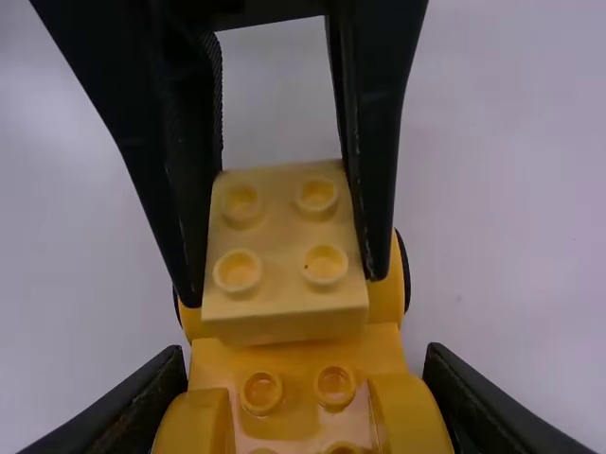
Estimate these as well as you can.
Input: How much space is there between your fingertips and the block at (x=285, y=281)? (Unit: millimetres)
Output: 29
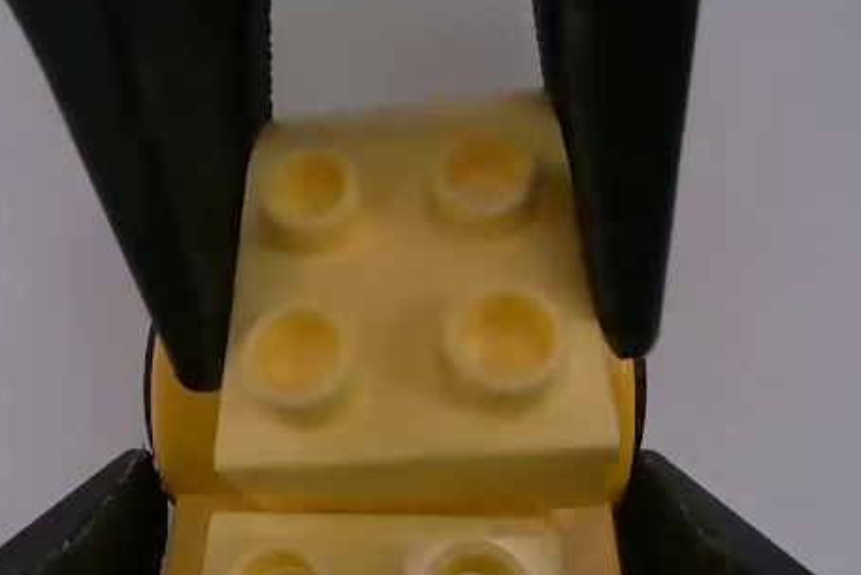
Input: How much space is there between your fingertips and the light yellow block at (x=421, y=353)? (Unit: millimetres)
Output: 39
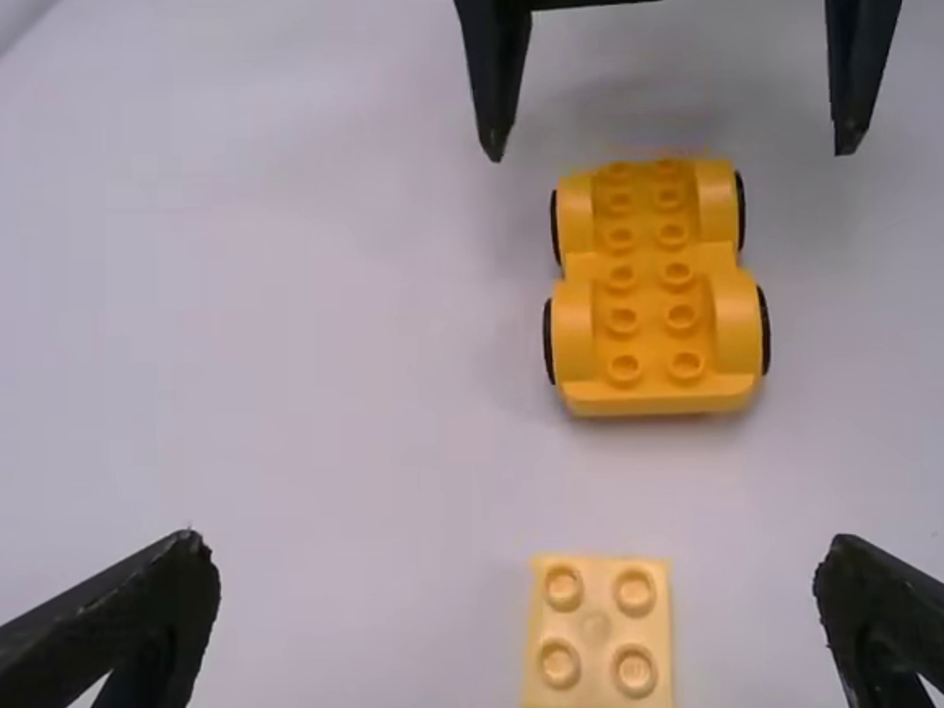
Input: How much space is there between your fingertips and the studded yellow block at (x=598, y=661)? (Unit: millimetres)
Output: 54
